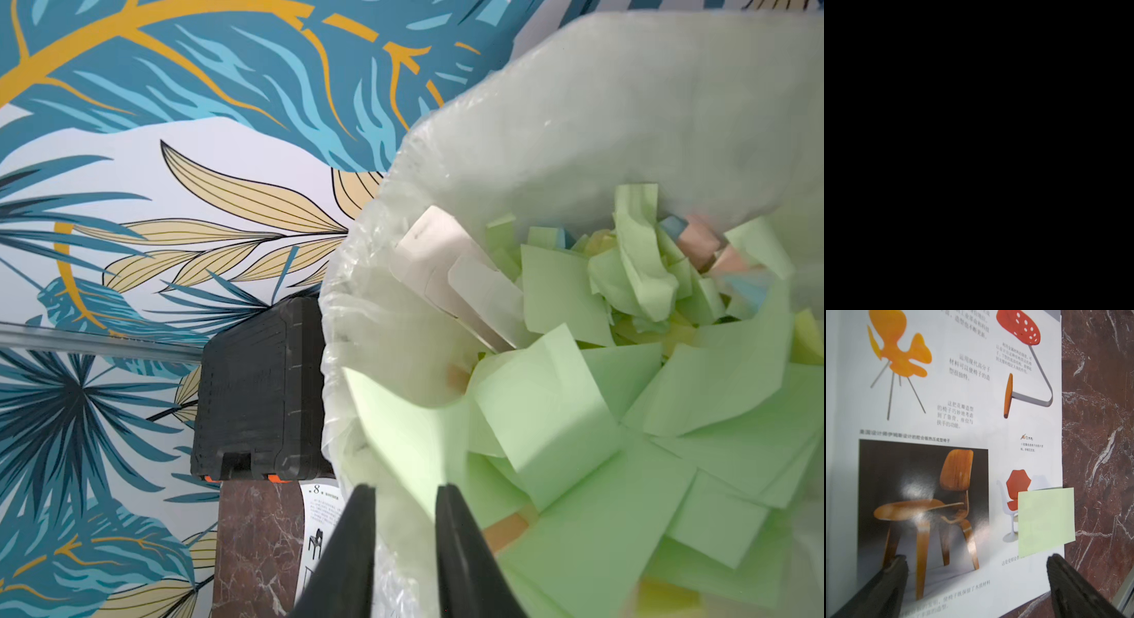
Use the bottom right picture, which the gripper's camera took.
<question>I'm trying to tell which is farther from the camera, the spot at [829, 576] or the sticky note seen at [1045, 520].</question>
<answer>The sticky note seen at [1045, 520] lies farther out.</answer>
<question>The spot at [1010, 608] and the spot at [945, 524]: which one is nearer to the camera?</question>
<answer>The spot at [945, 524] is nearer the lens.</answer>
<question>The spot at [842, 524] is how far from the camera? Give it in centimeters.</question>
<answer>The depth is 8 cm.</answer>
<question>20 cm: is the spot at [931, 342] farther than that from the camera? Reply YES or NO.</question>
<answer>NO.</answer>
